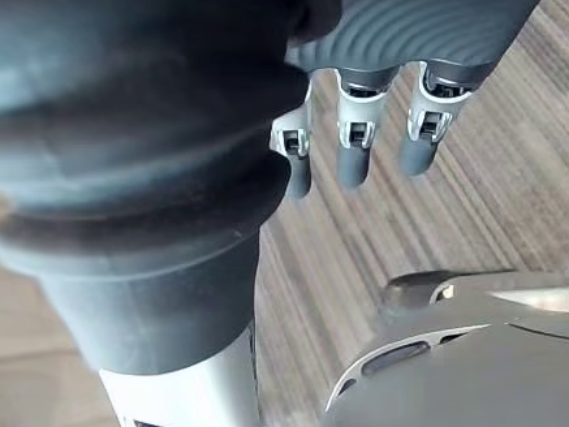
Operator: Tell me if the spot at pixel column 436, row 30 is beyond 40 mm from the camera.
Robot: Yes
Operator: If I'm looking through this camera, how far away is the spot at pixel column 12, row 324? A rough figure will do. Answer in a sentence.
Robot: Seen from the camera, the spot at pixel column 12, row 324 lies at a depth of 590 mm.
Operator: Figure out whether the spot at pixel column 418, row 112 or the spot at pixel column 272, row 258 is nearer the camera. Answer in a sentence.
Robot: Between the spot at pixel column 272, row 258 and the spot at pixel column 418, row 112, the one closer to the camera is the spot at pixel column 418, row 112.
Operator: I want to know how far the spot at pixel column 473, row 405 is from the camera. A rough figure will do. Answer in a sentence.
Robot: The distance between the lens and the spot at pixel column 473, row 405 is 92 mm.
Operator: hey which is further back, the spot at pixel column 568, row 195 or the spot at pixel column 465, row 93
Answer in a sentence.
Robot: Out of the spot at pixel column 568, row 195 and the spot at pixel column 465, row 93, the one further from the camera is the spot at pixel column 568, row 195.
Operator: What is the direct line distance between the spot at pixel column 272, row 258 and the spot at pixel column 568, row 195? A rough figure will do. Answer in a sentence.
Robot: The distance separating the spot at pixel column 272, row 258 and the spot at pixel column 568, row 195 is roughly 526 mm.
